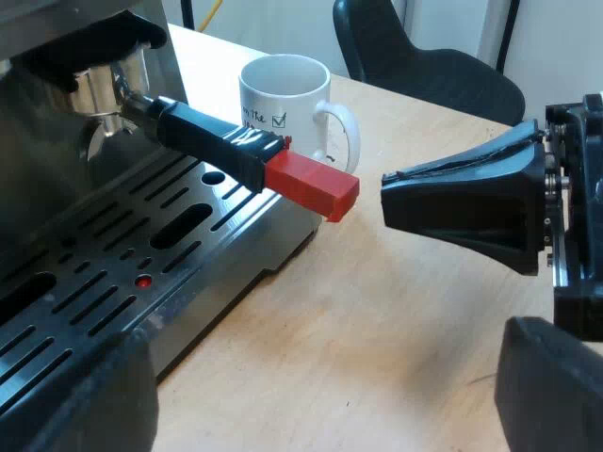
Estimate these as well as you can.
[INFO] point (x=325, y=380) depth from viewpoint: 0.383 m
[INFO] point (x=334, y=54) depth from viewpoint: 1.574 m
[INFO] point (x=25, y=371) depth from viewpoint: 0.316 m
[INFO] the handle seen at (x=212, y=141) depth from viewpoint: 0.300 m
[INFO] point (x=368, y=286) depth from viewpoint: 0.448 m
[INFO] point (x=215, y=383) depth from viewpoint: 0.378 m
